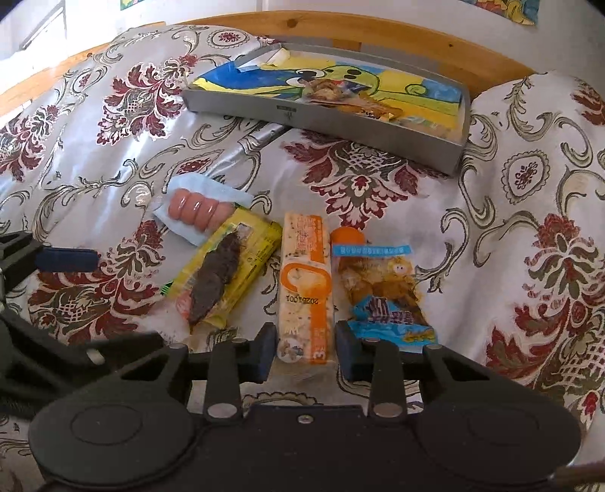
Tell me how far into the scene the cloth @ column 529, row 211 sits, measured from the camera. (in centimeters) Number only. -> 17.6
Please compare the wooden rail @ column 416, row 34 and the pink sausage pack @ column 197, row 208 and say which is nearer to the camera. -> pink sausage pack
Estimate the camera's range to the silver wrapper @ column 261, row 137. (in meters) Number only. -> 0.288
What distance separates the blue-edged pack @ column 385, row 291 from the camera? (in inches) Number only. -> 7.6
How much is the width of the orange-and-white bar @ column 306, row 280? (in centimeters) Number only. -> 2.8
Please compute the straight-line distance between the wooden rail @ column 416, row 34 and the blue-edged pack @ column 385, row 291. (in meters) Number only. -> 0.439
